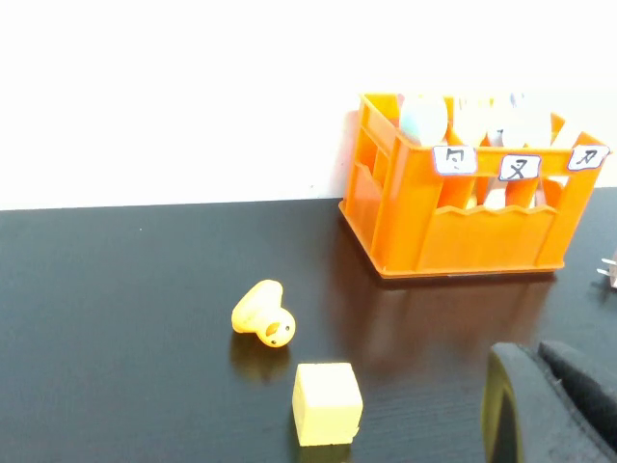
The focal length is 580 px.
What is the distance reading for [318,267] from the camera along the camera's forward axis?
0.562 m

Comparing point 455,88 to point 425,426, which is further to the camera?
point 455,88

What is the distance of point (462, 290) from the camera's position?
56.0cm

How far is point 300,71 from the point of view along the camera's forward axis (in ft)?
1.950

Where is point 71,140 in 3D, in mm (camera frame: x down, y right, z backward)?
(-96, -223, -563)

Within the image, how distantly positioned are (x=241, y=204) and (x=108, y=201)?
0.459 feet

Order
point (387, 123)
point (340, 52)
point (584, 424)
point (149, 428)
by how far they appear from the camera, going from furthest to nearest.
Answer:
point (340, 52)
point (387, 123)
point (149, 428)
point (584, 424)

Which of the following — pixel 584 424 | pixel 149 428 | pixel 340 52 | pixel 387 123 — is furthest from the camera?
pixel 340 52

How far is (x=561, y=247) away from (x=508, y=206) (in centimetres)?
9.3

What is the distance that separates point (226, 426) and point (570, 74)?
575 millimetres

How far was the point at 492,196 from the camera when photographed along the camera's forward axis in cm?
54.2

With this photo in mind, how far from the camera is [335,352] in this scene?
461 mm

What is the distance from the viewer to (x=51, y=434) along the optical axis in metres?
0.362

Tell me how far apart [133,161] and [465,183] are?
325 millimetres

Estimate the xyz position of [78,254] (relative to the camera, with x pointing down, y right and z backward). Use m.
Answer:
(0.013, -0.204, -0.530)

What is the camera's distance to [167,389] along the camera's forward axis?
406 mm

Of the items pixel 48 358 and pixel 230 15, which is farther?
pixel 230 15

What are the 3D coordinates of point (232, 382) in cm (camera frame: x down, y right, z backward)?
(10.2, -5.2, -41.9)

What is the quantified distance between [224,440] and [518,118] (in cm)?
38.5

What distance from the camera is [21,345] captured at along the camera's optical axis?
1.389ft

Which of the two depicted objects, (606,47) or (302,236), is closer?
(302,236)

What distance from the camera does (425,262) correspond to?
1.825 ft
